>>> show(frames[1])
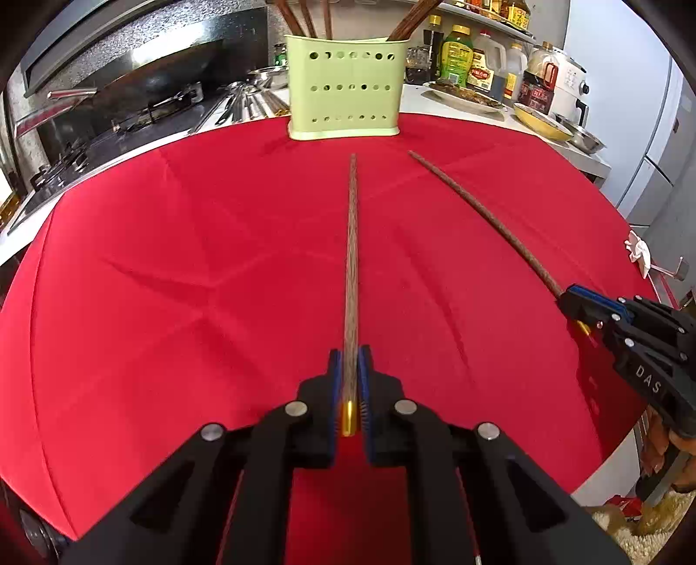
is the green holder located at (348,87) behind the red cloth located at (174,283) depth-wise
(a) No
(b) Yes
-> (b)
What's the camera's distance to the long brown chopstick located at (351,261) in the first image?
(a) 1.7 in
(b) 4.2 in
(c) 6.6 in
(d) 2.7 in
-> (c)
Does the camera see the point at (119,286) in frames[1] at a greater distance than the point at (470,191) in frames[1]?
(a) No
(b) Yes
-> (a)
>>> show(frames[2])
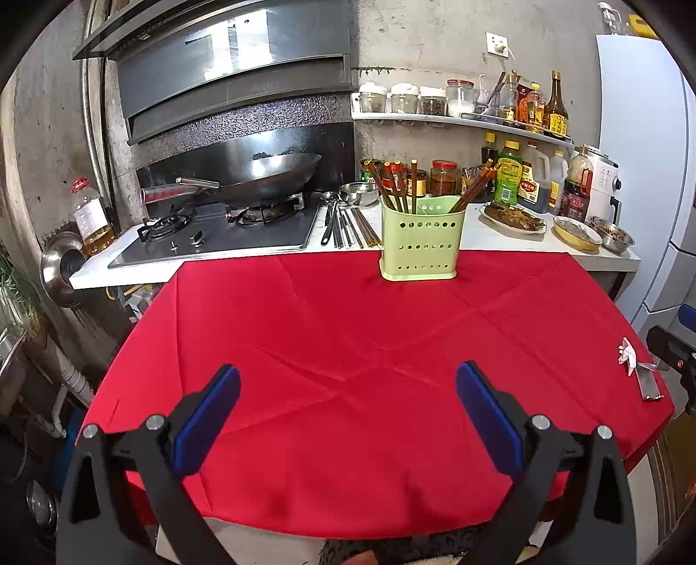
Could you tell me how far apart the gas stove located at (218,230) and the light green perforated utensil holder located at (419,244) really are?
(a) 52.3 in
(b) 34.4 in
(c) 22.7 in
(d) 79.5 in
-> (c)
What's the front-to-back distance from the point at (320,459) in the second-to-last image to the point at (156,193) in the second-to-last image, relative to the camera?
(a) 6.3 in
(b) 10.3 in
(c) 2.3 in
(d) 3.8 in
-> (a)
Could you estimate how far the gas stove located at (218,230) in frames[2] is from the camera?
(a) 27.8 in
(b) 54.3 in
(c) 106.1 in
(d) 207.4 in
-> (a)
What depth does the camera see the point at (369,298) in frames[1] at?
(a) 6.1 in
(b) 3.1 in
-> (a)
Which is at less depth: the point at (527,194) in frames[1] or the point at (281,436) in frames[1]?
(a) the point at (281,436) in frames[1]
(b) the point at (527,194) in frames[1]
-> (a)
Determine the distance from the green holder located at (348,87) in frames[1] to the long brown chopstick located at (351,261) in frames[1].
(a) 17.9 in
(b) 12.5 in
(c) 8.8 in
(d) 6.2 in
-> (c)
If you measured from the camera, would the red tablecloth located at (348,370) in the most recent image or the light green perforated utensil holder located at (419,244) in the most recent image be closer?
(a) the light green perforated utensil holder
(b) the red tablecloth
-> (b)
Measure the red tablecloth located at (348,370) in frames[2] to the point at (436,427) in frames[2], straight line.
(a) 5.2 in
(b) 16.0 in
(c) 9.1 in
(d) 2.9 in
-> (a)
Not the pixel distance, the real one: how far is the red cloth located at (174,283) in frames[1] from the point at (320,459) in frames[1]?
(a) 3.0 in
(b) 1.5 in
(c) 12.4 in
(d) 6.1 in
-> (d)
